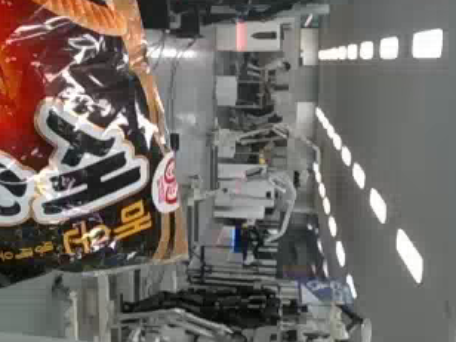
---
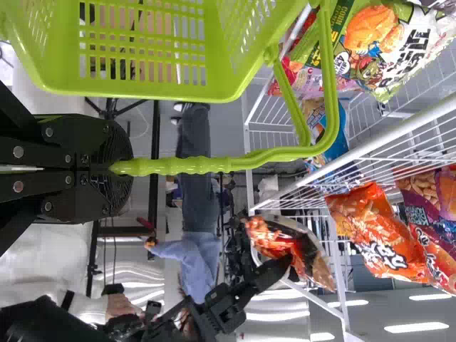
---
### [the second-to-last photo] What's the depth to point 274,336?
Close to 320.7 centimeters.

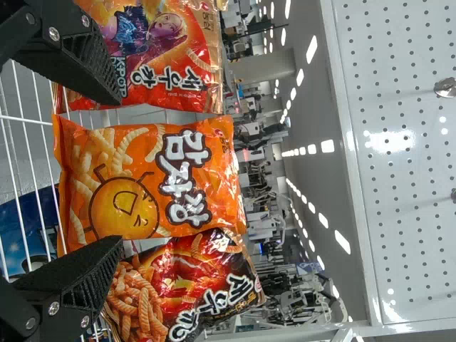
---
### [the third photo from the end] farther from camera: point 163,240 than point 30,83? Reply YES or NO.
YES

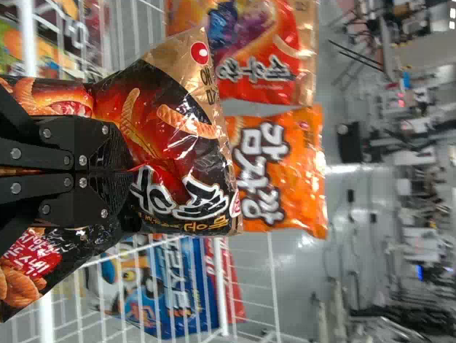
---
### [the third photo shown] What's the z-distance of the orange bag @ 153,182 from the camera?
About 33.4 centimeters from the camera.

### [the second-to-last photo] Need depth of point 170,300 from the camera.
34.9 centimeters.

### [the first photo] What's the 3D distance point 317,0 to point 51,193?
Roughly 424.5 centimeters in a straight line.

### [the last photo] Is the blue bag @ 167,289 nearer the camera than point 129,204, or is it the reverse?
point 129,204

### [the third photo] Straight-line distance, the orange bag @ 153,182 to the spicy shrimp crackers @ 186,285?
It's about 13.9 centimeters.

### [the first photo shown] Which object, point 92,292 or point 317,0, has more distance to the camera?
Point 317,0 is deeper.

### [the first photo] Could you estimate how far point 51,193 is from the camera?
Close to 19.9 centimeters.

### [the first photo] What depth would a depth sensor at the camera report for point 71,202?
20.5 centimeters.

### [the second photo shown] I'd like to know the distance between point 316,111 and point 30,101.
approx 109.3 centimeters

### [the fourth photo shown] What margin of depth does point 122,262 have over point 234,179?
Just about 24.5 centimeters.

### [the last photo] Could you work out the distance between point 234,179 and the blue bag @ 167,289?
Looks like 31.2 centimeters.

